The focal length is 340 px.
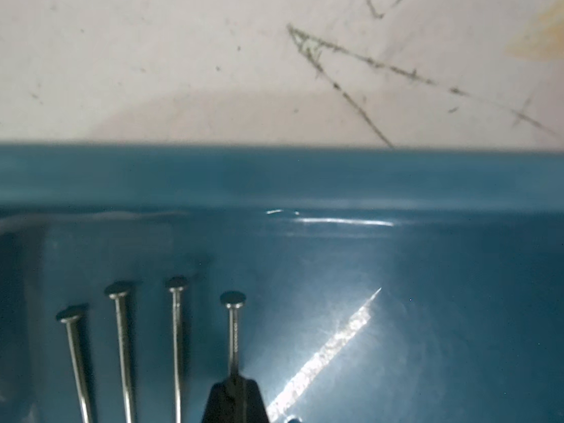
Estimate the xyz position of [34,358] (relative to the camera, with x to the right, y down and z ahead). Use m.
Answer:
(-0.072, 0.040, 0.090)

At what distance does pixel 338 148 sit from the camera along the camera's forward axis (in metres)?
0.101

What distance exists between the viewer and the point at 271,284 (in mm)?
100

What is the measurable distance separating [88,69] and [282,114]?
54 millimetres

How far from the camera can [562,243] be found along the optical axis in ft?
0.377

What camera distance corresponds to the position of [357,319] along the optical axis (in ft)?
0.352

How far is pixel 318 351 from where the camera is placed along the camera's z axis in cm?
10.7

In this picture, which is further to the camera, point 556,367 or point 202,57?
point 556,367

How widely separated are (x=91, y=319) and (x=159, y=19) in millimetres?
80

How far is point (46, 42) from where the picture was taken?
82 millimetres

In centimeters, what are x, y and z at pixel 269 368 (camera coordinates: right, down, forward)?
(-0.5, 4.5, 10.5)

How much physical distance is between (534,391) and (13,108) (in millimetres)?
179

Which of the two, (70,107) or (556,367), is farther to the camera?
(556,367)

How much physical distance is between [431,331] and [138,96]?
108 millimetres

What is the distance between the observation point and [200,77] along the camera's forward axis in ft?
0.298

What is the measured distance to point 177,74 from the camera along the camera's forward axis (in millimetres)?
89

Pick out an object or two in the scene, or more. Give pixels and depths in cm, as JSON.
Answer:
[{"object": "nail", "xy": [232, 334], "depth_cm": 10.1}]

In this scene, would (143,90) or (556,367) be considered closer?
(143,90)
